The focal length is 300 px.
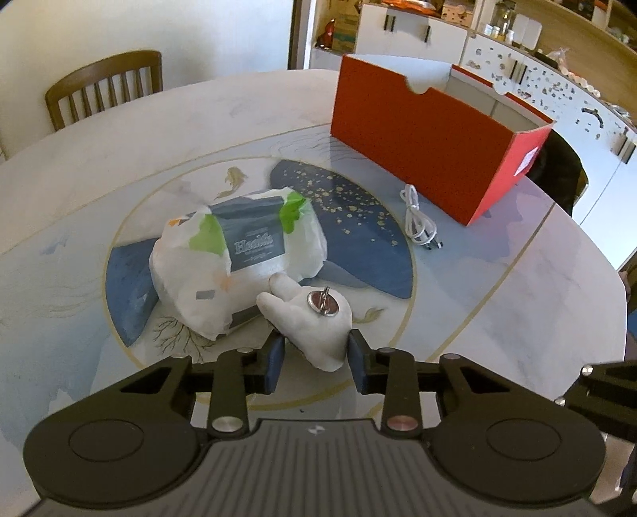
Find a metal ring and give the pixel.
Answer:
(323, 305)

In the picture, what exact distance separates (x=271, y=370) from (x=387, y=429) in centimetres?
5.5

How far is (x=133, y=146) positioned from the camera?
0.30m

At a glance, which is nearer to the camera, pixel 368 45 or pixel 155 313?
pixel 155 313

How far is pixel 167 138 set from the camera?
1.049 ft

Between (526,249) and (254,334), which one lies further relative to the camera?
(526,249)

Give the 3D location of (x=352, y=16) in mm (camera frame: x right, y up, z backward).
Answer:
(335, 2202, -1922)

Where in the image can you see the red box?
(430, 151)

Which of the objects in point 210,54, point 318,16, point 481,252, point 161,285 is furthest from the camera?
point 318,16

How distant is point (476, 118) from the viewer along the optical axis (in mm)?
204

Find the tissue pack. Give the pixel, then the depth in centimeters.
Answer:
[235,259], 16.1 centimeters

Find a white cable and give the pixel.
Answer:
[418,219]

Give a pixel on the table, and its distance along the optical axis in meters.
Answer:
[498, 302], 0.212 meters

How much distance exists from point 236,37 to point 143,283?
1.22m

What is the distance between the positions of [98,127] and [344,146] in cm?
38.9

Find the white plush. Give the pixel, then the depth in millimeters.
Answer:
[315,322], 138 millimeters

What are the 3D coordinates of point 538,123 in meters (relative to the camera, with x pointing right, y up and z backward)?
(0.355, 0.226, -0.332)

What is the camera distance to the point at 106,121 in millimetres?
355

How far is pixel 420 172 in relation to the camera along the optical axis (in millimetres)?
281

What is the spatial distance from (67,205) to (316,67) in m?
3.09

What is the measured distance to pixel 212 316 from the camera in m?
0.16

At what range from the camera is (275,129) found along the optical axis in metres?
0.35

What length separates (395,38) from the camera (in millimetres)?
1741
